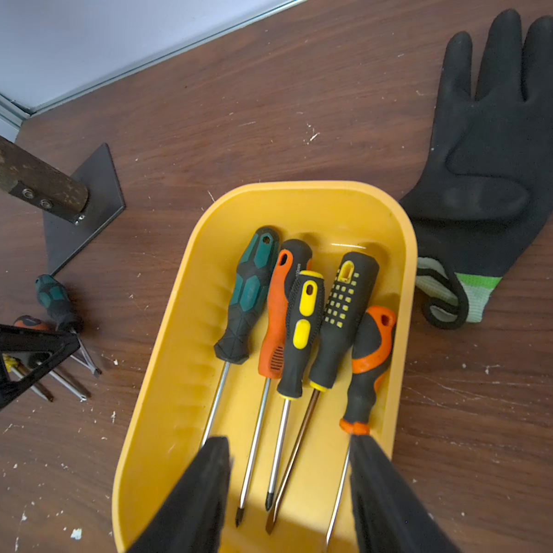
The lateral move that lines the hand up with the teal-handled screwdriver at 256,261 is 2.1 cm left.
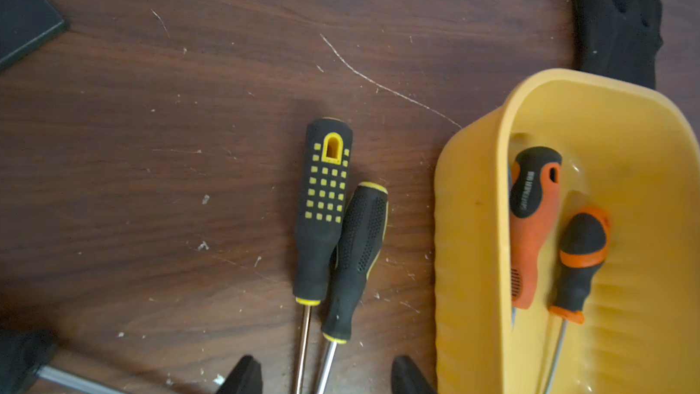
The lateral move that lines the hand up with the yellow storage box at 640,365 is 21.9 cm right.
